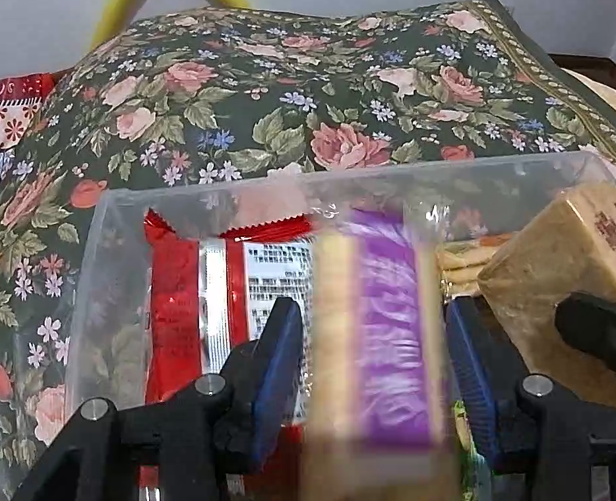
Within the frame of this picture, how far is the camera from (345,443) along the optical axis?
0.094 meters

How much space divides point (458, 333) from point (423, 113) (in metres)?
0.276

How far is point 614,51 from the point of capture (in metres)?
1.491

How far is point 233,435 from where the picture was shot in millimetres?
75

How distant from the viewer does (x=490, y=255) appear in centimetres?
18.7

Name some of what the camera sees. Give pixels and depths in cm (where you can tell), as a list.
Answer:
- red snack bag (177, 298): 13.2 cm
- purple cookie pack (386, 339): 10.5 cm
- clear box (111, 278)

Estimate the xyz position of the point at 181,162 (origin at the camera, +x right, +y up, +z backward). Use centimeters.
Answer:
(-8.8, 5.7, -26.2)

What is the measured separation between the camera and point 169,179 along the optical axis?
0.839 ft

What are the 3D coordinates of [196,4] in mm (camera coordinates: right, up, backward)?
(-379, 737, -1060)

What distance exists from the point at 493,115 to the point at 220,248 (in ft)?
0.930

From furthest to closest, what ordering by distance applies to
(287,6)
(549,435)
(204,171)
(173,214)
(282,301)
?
(287,6), (204,171), (173,214), (282,301), (549,435)

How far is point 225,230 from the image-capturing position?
0.175 metres

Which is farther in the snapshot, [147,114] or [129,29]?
[129,29]

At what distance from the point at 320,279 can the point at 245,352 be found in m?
0.035

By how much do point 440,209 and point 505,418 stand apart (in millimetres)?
135

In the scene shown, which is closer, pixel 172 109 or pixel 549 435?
pixel 549 435

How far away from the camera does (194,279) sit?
0.449ft

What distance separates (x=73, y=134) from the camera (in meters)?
0.303
